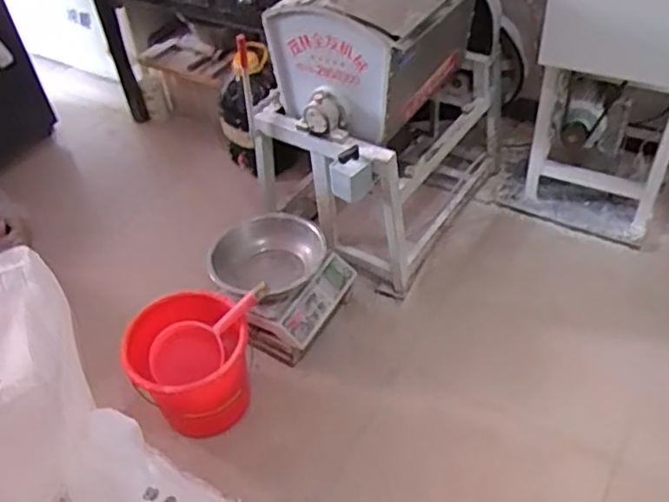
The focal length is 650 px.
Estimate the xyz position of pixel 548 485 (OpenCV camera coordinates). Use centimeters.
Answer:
(53.7, 58.7, 163.1)

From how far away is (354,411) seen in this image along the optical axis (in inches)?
73.40

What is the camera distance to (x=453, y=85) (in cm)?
227.0

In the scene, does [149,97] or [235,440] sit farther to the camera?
[149,97]

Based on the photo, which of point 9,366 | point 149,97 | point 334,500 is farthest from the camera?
point 149,97

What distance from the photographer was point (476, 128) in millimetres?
2483

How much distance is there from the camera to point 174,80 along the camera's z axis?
8.148ft

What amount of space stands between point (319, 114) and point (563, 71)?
2.774 feet

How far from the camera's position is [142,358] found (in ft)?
5.773

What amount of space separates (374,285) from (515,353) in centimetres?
48.3

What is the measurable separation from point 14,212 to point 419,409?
4.962 ft

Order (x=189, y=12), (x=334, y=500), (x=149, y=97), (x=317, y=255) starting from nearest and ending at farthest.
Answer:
(x=334, y=500) → (x=317, y=255) → (x=189, y=12) → (x=149, y=97)

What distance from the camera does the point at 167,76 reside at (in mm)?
2573

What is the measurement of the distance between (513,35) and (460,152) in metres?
0.525

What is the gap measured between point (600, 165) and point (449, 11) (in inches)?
37.77

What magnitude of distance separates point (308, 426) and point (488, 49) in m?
1.380

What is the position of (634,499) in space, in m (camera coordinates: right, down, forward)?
(0.726, 0.602, 1.571)

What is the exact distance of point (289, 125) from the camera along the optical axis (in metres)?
1.948

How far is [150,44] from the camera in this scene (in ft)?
8.336

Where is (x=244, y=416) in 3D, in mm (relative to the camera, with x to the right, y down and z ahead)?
(-252, 465, 1825)

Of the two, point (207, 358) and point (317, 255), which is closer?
point (207, 358)

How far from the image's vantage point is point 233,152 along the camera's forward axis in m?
2.605

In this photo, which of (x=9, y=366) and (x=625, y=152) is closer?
(x=9, y=366)
